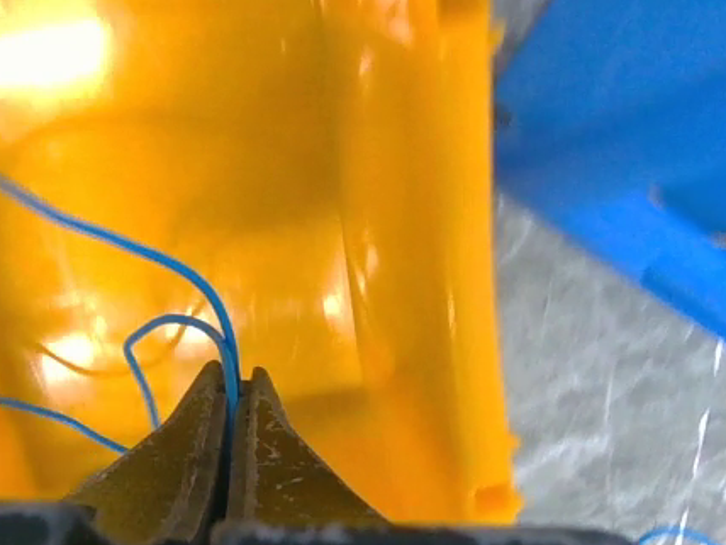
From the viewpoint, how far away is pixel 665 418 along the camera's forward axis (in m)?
0.248

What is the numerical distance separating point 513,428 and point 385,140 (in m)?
0.126

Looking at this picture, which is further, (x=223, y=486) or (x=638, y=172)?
(x=638, y=172)

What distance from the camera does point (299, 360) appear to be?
0.665 ft

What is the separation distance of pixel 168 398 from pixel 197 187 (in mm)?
61

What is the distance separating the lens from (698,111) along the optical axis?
4.28 inches

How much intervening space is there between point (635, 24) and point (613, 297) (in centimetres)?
10.2

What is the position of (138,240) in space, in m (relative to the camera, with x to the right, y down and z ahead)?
(-0.057, -0.008, 0.179)

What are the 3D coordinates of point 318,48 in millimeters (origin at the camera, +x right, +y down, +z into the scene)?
(-11, -53, 174)

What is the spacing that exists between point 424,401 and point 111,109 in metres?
0.097

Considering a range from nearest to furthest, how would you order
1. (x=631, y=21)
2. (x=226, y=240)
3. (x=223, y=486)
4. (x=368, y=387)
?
(x=223, y=486)
(x=631, y=21)
(x=226, y=240)
(x=368, y=387)

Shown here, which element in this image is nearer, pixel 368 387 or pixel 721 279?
pixel 721 279

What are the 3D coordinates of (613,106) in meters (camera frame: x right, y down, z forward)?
(0.041, -0.027, 0.128)

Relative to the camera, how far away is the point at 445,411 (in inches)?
5.39

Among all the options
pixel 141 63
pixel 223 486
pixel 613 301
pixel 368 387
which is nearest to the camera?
pixel 223 486

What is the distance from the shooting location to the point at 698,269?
15.8 centimetres

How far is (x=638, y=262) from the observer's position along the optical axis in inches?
6.09

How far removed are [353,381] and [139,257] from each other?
0.069 m

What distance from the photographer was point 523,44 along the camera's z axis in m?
0.187

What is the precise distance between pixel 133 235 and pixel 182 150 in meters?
0.025

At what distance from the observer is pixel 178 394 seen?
0.198m

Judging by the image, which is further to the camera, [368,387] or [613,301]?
[613,301]

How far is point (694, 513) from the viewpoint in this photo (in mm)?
267
